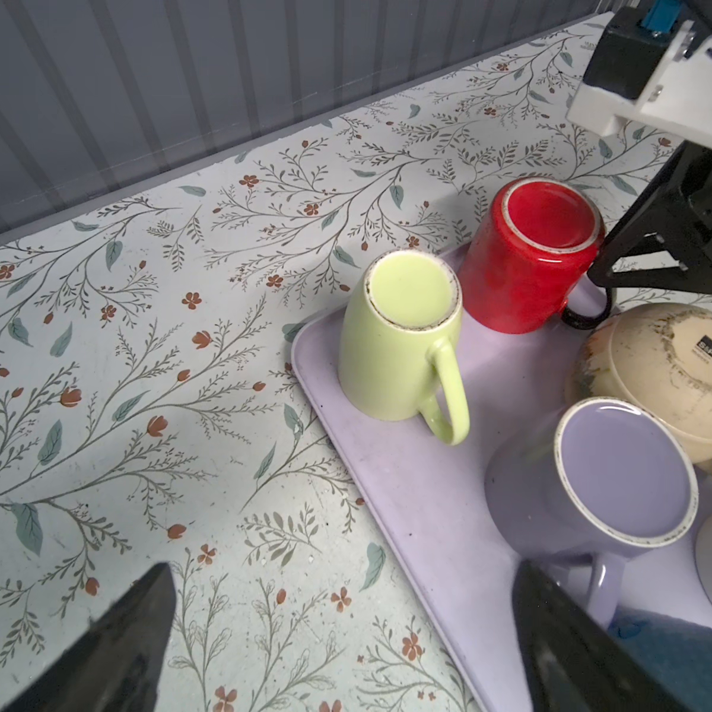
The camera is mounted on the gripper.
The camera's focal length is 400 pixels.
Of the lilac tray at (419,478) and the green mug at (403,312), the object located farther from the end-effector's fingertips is the lilac tray.
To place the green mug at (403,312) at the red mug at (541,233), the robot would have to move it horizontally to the right in the image.
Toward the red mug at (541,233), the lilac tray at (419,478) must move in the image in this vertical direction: up.
